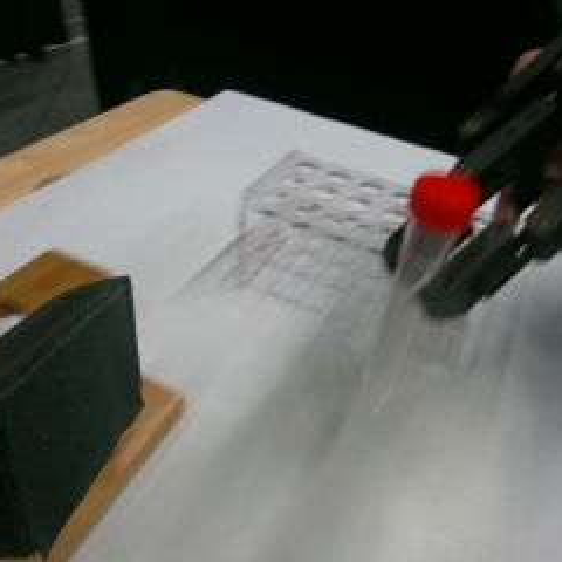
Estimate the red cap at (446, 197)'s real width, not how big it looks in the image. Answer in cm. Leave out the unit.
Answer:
2.1
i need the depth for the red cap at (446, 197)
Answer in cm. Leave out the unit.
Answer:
15.4
